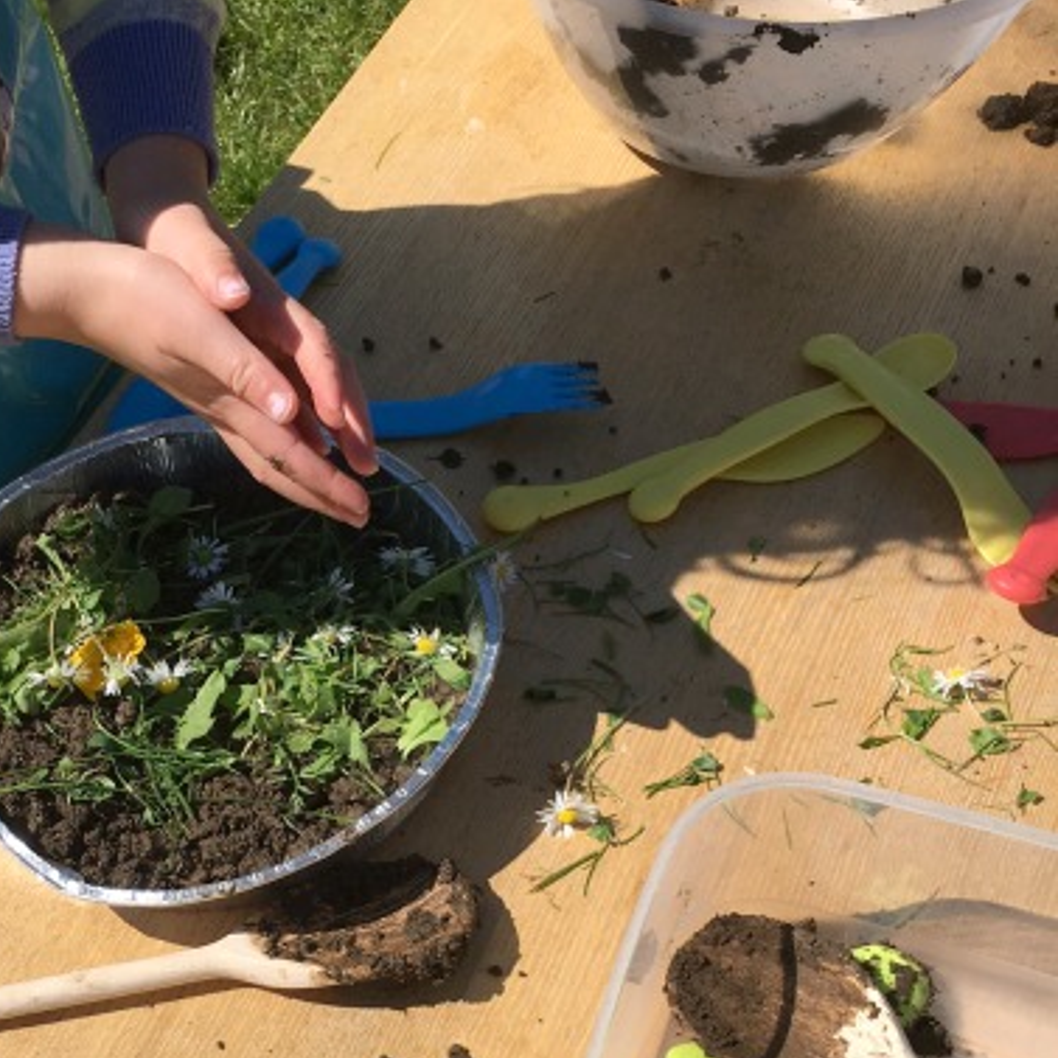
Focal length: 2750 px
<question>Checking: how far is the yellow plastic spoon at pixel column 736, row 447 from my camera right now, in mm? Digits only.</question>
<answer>1035</answer>
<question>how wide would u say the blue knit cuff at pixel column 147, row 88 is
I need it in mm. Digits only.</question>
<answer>55</answer>
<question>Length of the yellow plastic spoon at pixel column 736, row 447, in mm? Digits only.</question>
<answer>185</answer>
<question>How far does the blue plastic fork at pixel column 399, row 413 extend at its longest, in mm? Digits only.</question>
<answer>182</answer>
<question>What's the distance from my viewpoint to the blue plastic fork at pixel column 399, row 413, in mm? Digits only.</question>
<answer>1065</answer>
